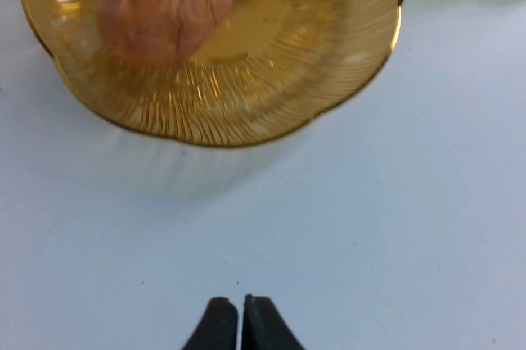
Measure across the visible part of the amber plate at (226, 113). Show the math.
Actual size: about 21.3 cm
Edges: (59, 73), (377, 73)
Size in pixels = 377 - 59 = 318 px
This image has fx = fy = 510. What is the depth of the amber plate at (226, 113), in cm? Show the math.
Depth = focal length * actual size / size in pixels = 510 * 21.3 / 318 = 34.2 cm
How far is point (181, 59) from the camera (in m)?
0.364
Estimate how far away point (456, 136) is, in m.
0.382
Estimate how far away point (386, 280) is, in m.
0.371
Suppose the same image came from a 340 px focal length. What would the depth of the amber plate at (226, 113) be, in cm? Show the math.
Depth = focal length * actual size / size in pixels = 340 * 21.3 / 318 = 22.8 cm
